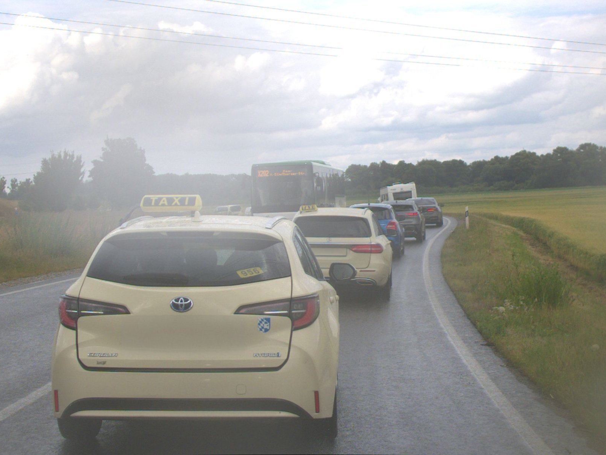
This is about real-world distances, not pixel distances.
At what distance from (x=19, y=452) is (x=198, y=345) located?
1.36m

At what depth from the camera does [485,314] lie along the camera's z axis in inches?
681

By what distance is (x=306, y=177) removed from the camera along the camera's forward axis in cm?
5106

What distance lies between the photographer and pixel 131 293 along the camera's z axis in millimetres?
7247

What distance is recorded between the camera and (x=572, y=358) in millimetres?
11802

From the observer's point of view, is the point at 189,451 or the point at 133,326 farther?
the point at 189,451

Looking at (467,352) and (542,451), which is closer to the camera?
(542,451)

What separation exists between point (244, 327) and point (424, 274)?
2026 centimetres

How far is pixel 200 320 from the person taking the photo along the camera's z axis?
23.4 ft

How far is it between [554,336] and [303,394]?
24.8 ft

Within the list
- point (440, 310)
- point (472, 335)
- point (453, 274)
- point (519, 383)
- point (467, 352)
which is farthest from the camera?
point (453, 274)

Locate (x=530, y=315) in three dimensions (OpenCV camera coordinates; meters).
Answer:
(2.85, 1.09, 16.30)

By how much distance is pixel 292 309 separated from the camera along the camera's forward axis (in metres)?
7.29

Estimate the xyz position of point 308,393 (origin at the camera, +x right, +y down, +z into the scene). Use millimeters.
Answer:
(28, 910, 7185)

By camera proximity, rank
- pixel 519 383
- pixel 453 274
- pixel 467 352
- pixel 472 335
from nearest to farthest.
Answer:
pixel 519 383 < pixel 467 352 < pixel 472 335 < pixel 453 274

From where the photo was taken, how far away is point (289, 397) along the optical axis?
7.12 metres

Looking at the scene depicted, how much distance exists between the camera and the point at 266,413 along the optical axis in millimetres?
7152

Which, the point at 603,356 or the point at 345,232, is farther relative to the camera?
the point at 345,232

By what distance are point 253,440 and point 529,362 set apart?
183 inches

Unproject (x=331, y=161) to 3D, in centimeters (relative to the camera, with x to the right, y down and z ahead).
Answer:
(124, -282, 5565)

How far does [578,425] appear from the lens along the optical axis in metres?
8.99

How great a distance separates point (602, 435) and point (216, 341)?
287cm

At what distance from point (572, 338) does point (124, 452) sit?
25.3 feet
